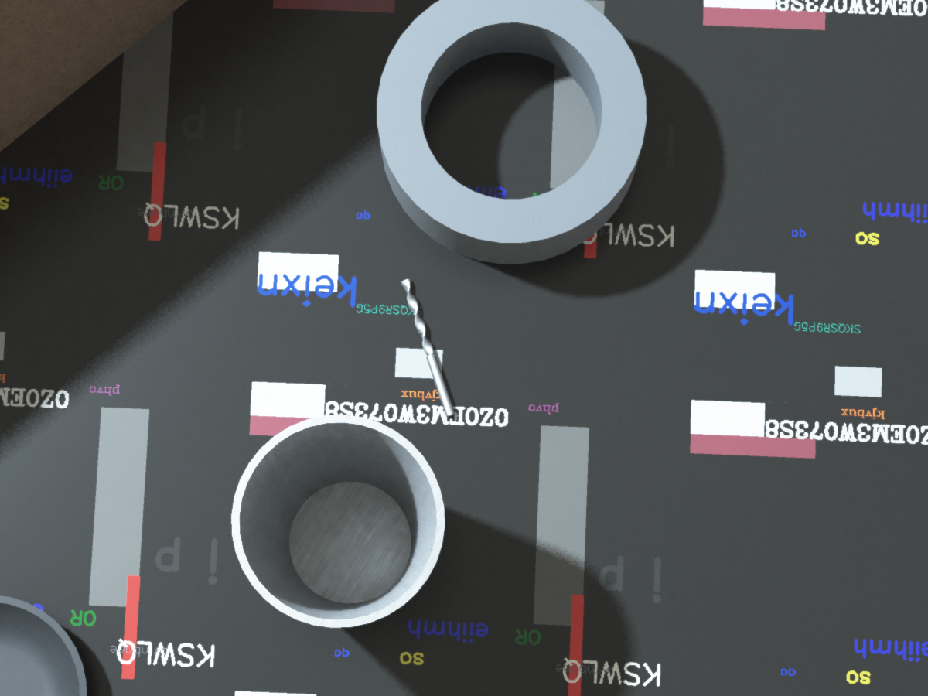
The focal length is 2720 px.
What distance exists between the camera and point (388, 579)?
115.1 centimetres

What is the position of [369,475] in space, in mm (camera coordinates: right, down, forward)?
(-40, 54, 1141)

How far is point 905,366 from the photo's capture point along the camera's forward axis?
1.168 metres

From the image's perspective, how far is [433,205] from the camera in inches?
44.53

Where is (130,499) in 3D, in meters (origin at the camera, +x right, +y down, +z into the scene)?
(-0.142, 0.065, 1.161)

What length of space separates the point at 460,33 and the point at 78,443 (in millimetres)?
239

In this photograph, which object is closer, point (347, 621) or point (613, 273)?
point (347, 621)

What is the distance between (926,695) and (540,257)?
9.75 inches

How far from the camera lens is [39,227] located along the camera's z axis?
3.869 feet

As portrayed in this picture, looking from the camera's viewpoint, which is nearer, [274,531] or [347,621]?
[347,621]

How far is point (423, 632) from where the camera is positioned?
115.2 centimetres

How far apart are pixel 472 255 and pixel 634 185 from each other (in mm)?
78

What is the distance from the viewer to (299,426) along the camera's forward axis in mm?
1058

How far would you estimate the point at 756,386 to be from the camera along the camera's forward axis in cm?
116.7

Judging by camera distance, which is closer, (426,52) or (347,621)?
(347,621)

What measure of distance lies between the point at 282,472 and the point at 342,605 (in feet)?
0.246

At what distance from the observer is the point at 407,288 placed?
3.841ft

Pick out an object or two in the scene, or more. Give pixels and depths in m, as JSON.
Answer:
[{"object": "cup", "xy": [338, 521], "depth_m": 1.155}]
